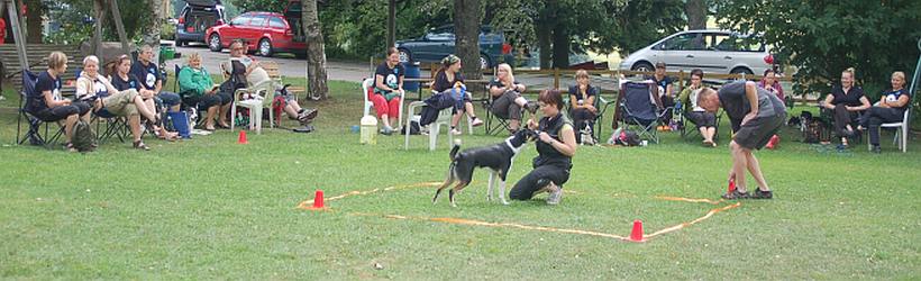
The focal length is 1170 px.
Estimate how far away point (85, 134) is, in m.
12.273
